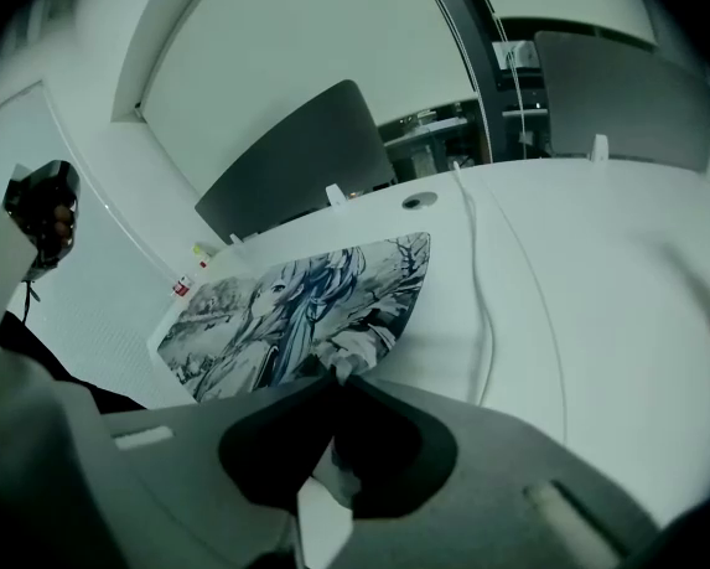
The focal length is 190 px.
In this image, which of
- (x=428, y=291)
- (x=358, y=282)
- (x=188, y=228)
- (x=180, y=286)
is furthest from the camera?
(x=188, y=228)

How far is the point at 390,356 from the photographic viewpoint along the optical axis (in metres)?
0.151

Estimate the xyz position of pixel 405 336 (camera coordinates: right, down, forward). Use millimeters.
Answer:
(45, 45, 158)

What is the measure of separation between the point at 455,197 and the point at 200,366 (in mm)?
527

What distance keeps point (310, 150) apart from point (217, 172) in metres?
0.614

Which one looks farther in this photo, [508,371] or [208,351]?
[208,351]

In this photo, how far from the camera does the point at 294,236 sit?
0.457 m

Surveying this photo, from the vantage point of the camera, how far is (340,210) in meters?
0.437

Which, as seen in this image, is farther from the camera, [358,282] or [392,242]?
[392,242]

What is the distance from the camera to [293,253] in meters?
0.385

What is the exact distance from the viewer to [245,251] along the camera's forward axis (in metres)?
0.591

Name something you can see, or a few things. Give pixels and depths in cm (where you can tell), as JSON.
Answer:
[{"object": "cable", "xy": [486, 304]}, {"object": "round grommet", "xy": [419, 200], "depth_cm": 31.0}]

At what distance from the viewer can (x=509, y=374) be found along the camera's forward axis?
0.101 m

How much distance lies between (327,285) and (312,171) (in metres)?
0.330

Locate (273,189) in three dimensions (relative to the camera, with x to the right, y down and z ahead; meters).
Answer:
(-0.236, -0.279, 0.481)

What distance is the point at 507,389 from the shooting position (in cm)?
9.6

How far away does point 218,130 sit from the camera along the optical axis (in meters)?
0.497

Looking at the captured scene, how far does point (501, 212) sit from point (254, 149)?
0.558 m
